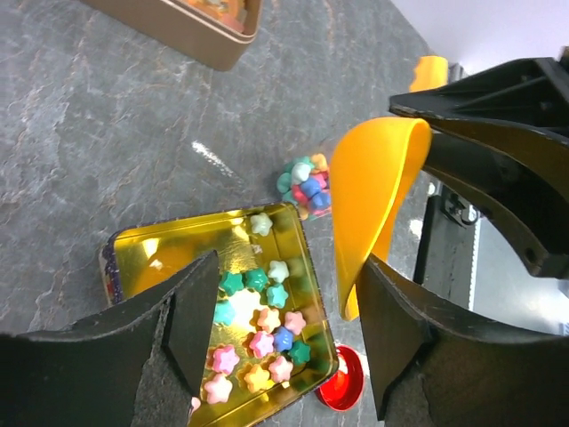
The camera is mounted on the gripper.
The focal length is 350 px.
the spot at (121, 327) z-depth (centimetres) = 7
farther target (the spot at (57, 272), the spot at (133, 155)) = spot at (133, 155)
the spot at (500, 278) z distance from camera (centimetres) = 64
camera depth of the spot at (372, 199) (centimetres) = 15
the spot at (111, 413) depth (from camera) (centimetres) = 7
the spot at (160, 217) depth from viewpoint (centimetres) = 32
